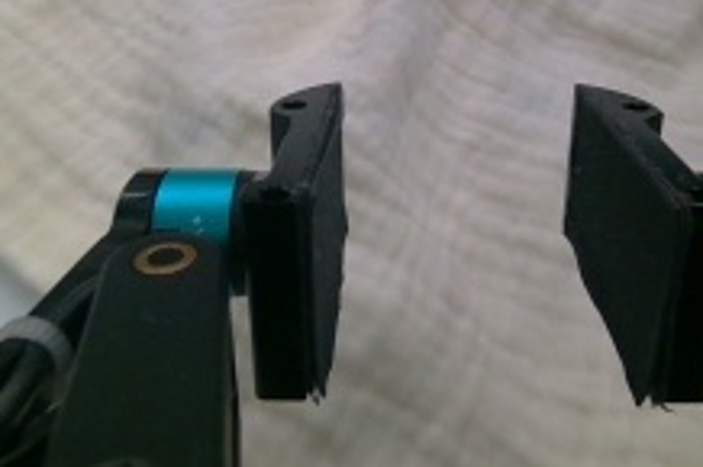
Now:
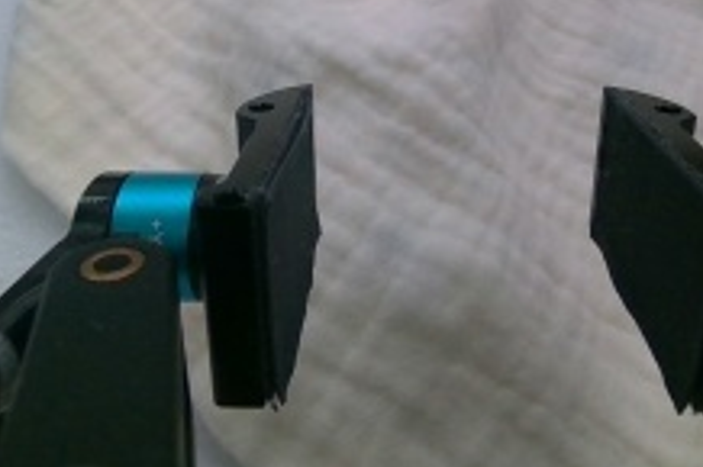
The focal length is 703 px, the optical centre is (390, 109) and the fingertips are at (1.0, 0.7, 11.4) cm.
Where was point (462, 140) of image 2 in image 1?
[370, 185]
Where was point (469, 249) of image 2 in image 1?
[374, 286]
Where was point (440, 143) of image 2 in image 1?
[350, 188]
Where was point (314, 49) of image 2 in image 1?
[235, 104]
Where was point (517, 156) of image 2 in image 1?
[424, 197]
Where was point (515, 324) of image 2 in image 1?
[414, 353]
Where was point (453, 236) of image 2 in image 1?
[360, 275]
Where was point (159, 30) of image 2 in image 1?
[94, 82]
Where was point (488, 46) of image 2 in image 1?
[397, 97]
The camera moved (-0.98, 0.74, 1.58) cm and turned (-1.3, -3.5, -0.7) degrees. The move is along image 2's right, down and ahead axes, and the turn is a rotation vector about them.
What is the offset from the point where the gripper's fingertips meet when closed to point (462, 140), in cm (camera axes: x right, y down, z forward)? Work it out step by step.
Match in image 1: (370, 185)
Lens distortion: small
With the camera's turn undone = (370, 185) rotated by (1.3, 3.5, 0.7) degrees = (412, 169)
Shift in x = 412 - 462 = -50 px
Pixels from centre = 412 - 390 = 22 px
Depth = (focal length * move right - pixels from centre * move ahead) / shift = (703 * (-0.98) - 22 * 1.58) / (-50) = (-688.94 - 34.76) / (-50) = -723.7 / (-50) = 14.5 cm
Right of the camera = (x - centre x) * depth / focal length = (462 - 390) * 14.5 / 703 = 1.5 cm
Down from the camera = (y - centre y) * depth / focal length = (140 - 109) * 14.5 / 703 = 0.6 cm
Offset = (right, down, depth) - fingertips = (1.5, 0.6, 14.5) - (1.0, 0.7, 11.4) = (0.5, -0.1, 3.1) cm
Would the fingertips close on that exact spot? no
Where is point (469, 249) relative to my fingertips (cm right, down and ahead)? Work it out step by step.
Match in image 1: (374, 286)
Lens distortion: small
With the camera's turn undone = (374, 286) rotated by (1.3, 3.5, 0.7) degrees = (415, 269)
Shift in x = 415 - 469 = -54 px
Pixels from centre = 415 - 390 = 25 px
Depth = (focal length * move right - pixels from centre * move ahead) / shift = (703 * (-0.98) - 25 * 1.58) / (-54) = (-688.94 - 39.5) / (-54) = -728.44 / (-54) = 13.5 cm
Right of the camera = (x - centre x) * depth / focal length = (469 - 390) * 13.5 / 703 = 1.5 cm
Down from the camera = (y - centre y) * depth / focal length = (249 - 109) * 13.5 / 703 = 2.7 cm
Offset = (right, down, depth) - fingertips = (1.5, 2.7, 13.5) - (1.0, 0.7, 11.4) = (0.5, 2.0, 2.1) cm
Would the fingertips close on that exact spot? no
